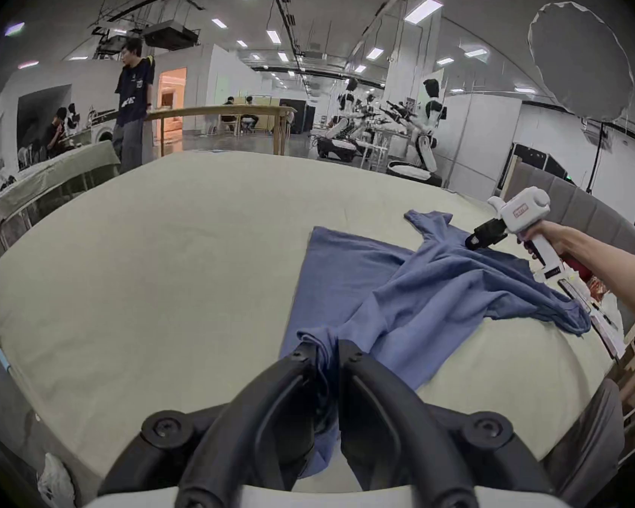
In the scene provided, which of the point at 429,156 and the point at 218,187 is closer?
the point at 218,187

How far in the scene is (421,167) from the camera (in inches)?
95.84

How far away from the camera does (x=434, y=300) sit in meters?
0.226

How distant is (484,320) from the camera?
9.00 inches

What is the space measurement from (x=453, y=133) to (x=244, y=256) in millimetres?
3964

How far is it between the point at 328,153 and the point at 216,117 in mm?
4433

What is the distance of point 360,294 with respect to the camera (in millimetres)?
248

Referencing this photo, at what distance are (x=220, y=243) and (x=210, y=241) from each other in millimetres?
19

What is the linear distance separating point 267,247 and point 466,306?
11.58 inches

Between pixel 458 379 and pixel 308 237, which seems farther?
pixel 308 237

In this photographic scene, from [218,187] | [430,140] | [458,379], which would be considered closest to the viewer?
[458,379]

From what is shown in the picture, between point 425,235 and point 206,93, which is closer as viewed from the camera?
point 425,235

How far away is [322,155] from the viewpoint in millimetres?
3565

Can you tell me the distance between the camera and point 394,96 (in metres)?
4.409

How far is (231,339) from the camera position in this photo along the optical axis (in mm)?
181

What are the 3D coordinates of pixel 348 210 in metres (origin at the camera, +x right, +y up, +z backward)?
(0.069, 0.100, -0.478)

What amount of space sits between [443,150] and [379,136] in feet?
4.323

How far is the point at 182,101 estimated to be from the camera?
4745 mm

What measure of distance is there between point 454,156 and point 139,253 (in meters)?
3.900

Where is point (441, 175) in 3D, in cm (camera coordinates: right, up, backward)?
(216.6, 136.7, -316.5)

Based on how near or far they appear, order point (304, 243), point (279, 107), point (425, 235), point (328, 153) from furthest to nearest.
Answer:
point (328, 153) > point (279, 107) > point (425, 235) > point (304, 243)

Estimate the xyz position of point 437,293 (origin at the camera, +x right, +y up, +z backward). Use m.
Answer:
(0.152, -0.052, -0.242)

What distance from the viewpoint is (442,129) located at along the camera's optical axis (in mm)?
3034
